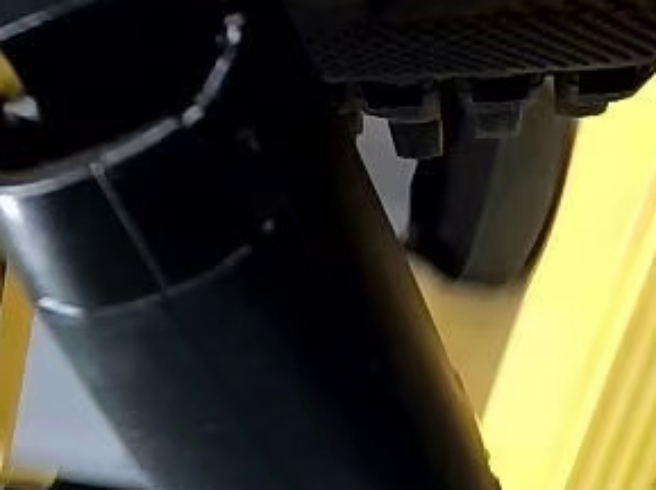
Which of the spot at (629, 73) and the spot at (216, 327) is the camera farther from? the spot at (629, 73)
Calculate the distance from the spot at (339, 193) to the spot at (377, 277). 1.0 cm
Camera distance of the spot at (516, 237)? 39.3 cm
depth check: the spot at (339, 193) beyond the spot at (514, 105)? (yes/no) no
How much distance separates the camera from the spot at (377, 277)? 7.3 cm
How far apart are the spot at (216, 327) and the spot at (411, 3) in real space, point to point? 3.7 cm
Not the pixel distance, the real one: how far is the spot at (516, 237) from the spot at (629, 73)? 29.7 cm
